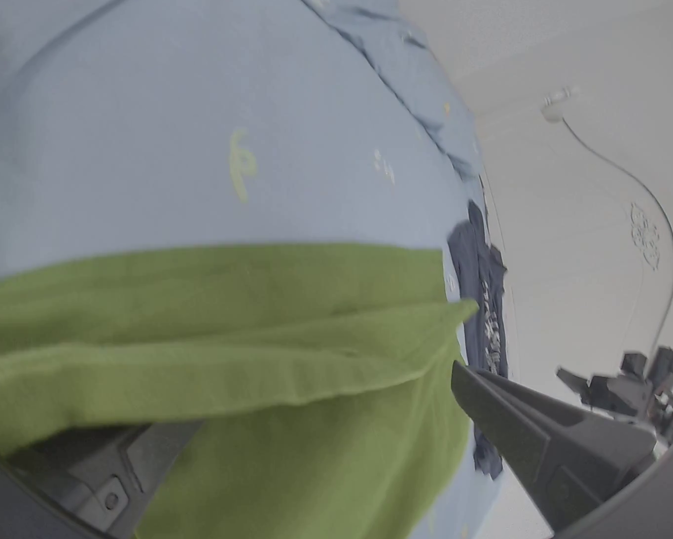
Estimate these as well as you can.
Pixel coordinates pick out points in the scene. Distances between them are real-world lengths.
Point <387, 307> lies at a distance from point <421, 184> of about 256 mm.
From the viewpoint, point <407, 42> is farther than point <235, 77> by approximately 244 mm.
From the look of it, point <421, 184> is 392 mm from the camera.
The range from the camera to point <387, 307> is 225 mm.
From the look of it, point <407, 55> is 382 mm from the camera.
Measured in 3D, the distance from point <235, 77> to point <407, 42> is 462 mm.
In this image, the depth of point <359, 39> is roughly 311 mm.
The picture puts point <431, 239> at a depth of 378 mm.
